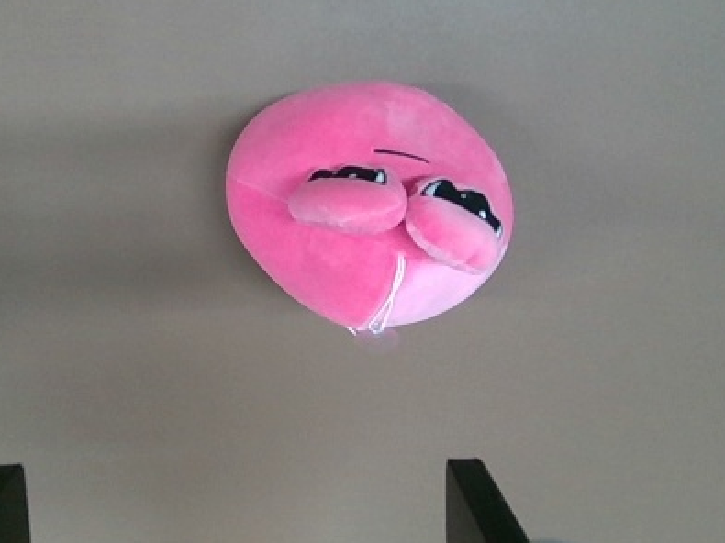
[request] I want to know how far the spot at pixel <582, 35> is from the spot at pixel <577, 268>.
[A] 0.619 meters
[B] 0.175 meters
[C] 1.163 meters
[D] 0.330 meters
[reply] [B]
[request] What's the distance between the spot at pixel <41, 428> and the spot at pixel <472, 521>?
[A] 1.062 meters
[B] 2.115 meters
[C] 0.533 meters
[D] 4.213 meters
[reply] [C]
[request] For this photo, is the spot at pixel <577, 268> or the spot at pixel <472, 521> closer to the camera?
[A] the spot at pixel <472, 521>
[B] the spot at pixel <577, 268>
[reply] [A]
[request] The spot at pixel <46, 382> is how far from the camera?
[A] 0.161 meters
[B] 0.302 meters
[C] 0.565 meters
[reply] [C]
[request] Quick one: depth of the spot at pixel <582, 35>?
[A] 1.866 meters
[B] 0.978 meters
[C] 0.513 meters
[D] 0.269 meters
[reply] [C]
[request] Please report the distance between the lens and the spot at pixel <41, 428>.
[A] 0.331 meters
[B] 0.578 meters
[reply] [B]
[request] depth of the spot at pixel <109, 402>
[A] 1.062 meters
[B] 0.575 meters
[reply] [B]
